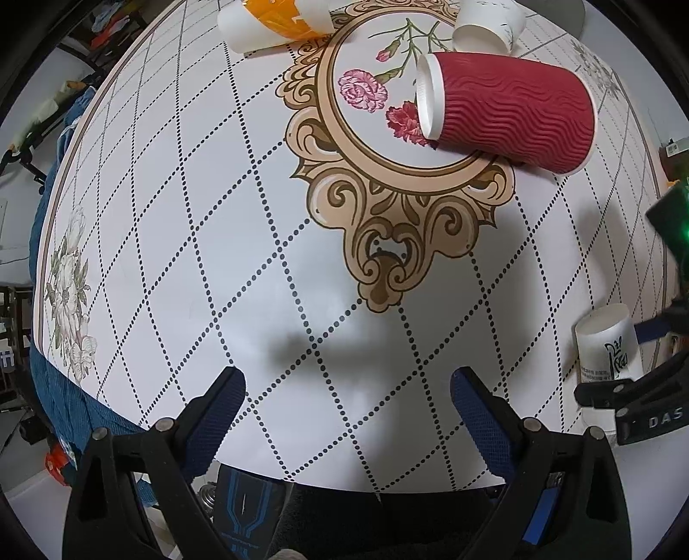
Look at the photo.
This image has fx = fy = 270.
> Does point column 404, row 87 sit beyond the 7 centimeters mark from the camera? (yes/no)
yes
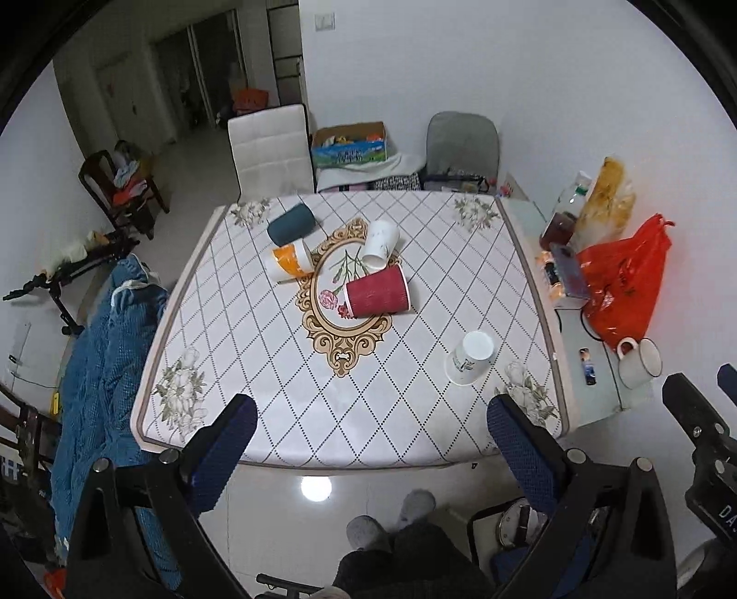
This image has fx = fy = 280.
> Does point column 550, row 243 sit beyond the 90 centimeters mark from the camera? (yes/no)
no
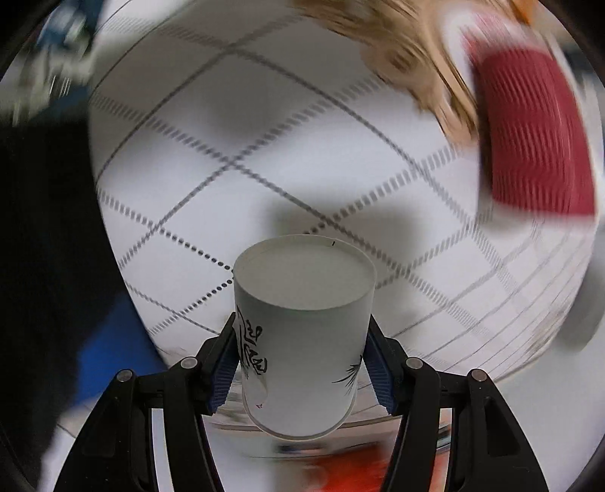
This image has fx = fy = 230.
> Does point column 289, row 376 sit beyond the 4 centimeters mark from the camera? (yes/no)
yes
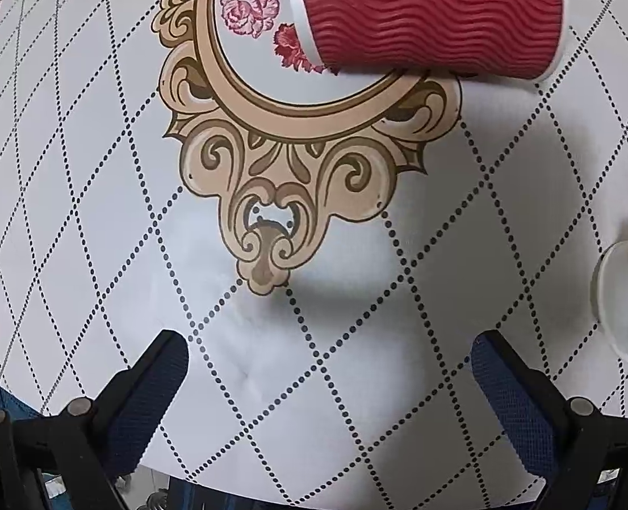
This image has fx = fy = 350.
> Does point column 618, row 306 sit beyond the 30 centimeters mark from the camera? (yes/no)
no
